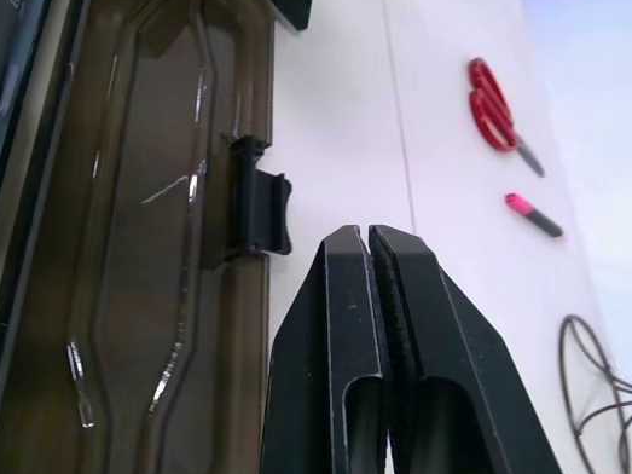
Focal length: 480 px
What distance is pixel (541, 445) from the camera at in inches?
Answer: The scene depth at pixel (541, 445) is 2.2 inches.
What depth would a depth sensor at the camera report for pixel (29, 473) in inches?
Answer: The scene depth at pixel (29, 473) is 4.5 inches.
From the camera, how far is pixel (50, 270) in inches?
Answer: Pixel (50, 270) appears at a camera distance of 5.0 inches.
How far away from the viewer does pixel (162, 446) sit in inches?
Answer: Pixel (162, 446) has a depth from the camera of 5.5 inches.
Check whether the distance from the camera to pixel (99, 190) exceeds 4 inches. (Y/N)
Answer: Y
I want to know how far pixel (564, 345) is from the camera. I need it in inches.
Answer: The distance between the lens and pixel (564, 345) is 17.2 inches.
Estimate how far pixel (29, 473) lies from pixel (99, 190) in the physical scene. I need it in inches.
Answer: The vector from pixel (99, 190) to pixel (29, 473) has a length of 3.1 inches.
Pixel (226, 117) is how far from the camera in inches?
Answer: From the viewpoint of this photo, pixel (226, 117) is 7.8 inches away.
